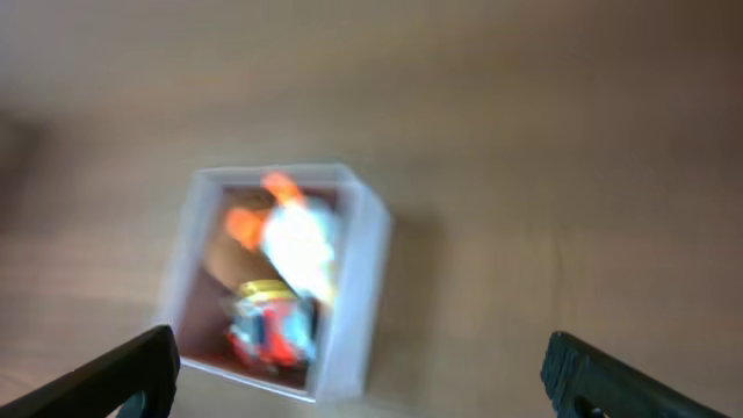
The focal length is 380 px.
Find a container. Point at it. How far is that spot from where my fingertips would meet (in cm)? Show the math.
Where the fingertips would meet: pixel (367, 346), depth ≈ 9.5 cm
Container: pixel (194, 292), depth ≈ 40.6 cm
Ahead = object depth − fingertip depth = 40.6 − 9.5 = 31.1 cm
Right of the fingertips ≈ -18.8 cm
Down from the fingertips ≈ 5.6 cm
Total distance = √(ahead² + right² + down²) = √(31.1² + (-18.8)² + 5.6²) = 36.8 cm
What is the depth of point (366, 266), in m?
0.375
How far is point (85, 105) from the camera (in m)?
0.759
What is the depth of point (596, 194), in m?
0.335
